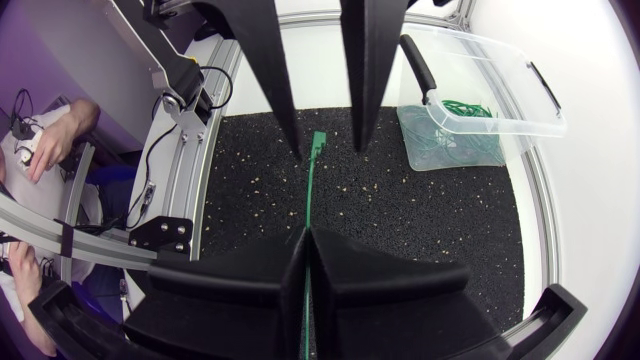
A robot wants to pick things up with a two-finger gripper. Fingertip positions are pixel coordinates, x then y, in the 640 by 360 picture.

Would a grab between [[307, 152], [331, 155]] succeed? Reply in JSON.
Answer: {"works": true}

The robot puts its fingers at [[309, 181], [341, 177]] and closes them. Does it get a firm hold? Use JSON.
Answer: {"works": false, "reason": "misses"}

